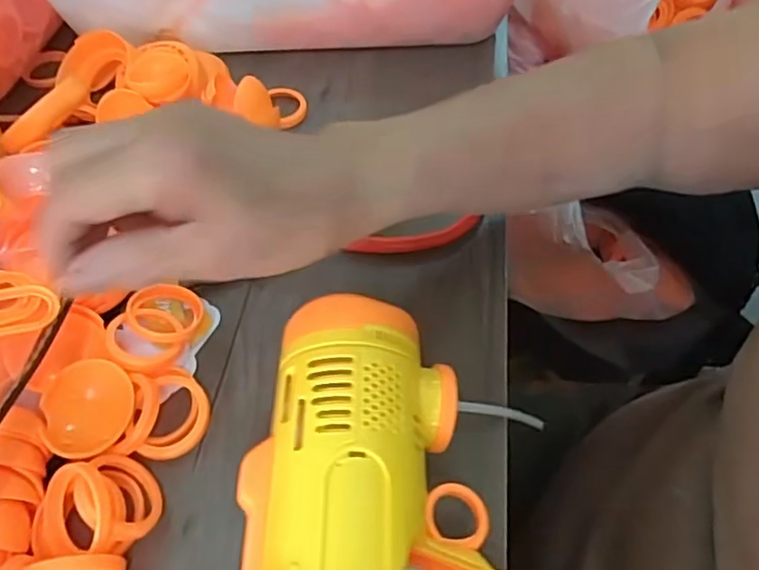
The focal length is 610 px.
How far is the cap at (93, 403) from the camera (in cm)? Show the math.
Endpoints: (89, 358), (88, 458)
Physical span ~ 4.2 cm
Span in pixels = sqrt((89 - 88)**2 + (458 - 358)**2) = 100 px
Depth = focal length * physical span / span in pixels = 610 * 4.2 / 100 = 25.6 cm
